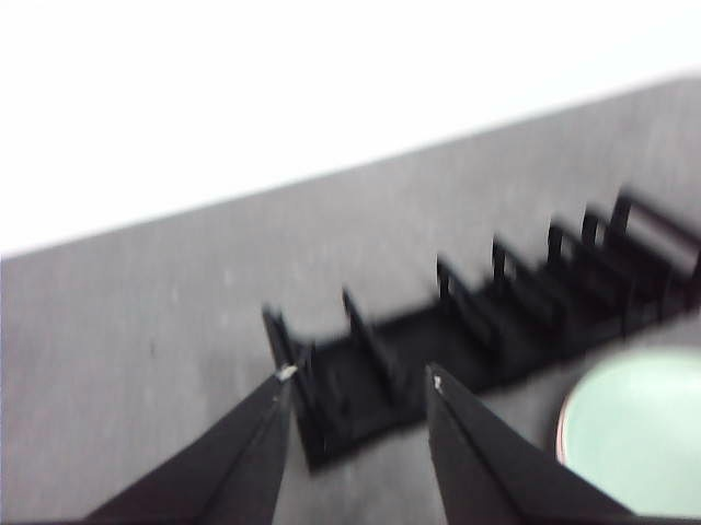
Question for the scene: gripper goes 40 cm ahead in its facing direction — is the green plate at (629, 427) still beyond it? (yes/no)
no
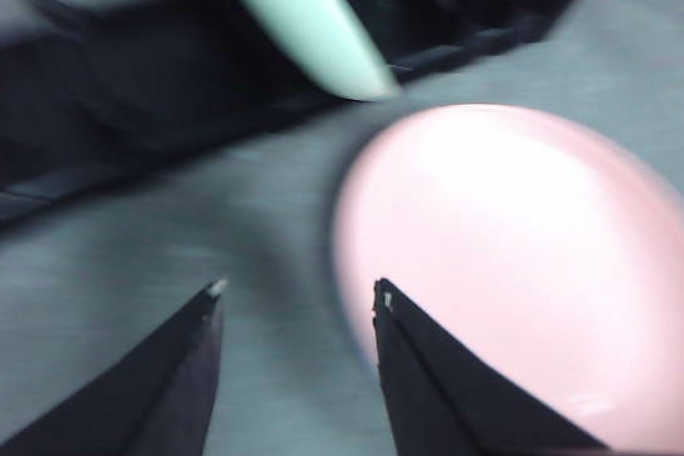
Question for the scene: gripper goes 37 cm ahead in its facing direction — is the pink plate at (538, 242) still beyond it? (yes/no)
no
